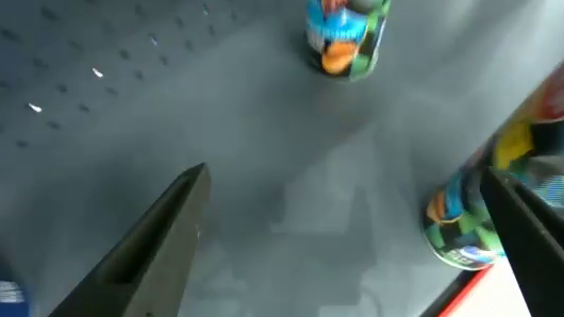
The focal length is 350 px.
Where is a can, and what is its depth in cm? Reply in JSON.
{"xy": [347, 17], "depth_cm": 24.3}
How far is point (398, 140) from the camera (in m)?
0.289
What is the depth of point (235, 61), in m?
0.313
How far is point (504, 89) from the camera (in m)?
0.308
